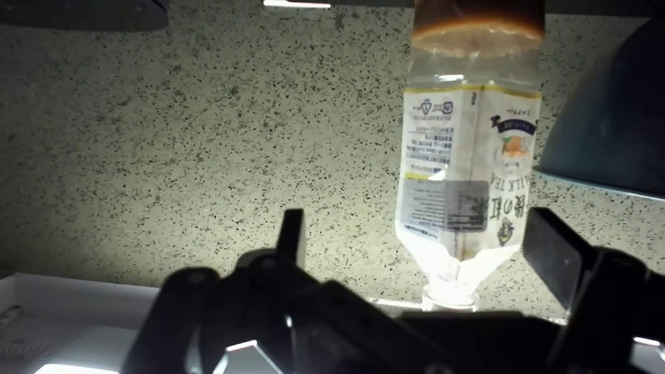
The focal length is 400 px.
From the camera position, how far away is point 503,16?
0.200 m

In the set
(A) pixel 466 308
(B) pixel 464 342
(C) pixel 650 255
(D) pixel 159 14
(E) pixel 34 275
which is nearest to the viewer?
(B) pixel 464 342

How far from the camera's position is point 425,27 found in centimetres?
21.2

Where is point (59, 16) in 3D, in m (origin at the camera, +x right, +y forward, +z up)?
(-0.243, 0.366, 0.152)

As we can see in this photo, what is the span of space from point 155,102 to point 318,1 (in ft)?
0.710

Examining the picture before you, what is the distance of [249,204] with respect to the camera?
1.464ft

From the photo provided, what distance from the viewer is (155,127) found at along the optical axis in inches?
17.57

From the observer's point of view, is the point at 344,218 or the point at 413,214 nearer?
the point at 413,214

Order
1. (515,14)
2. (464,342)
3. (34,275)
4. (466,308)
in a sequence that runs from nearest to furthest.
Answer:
(464,342), (515,14), (466,308), (34,275)

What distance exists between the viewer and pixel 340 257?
44.3 cm

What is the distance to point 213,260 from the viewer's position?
0.461 metres

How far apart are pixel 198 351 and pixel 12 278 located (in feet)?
1.782

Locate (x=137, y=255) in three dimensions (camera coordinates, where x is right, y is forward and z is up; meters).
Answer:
(-0.224, 0.472, -0.079)

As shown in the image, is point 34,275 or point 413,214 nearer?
point 413,214

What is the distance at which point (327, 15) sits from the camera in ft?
1.332

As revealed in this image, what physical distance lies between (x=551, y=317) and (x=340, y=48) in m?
0.357

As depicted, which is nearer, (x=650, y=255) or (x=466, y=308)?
(x=466, y=308)

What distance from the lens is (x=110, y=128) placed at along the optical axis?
453 millimetres

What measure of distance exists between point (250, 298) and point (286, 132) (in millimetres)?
330

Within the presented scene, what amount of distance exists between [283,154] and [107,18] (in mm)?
198

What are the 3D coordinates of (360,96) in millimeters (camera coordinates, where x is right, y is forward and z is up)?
(28, 414, 93)

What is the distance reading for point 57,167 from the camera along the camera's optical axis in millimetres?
469

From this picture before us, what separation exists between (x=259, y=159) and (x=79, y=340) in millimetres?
262
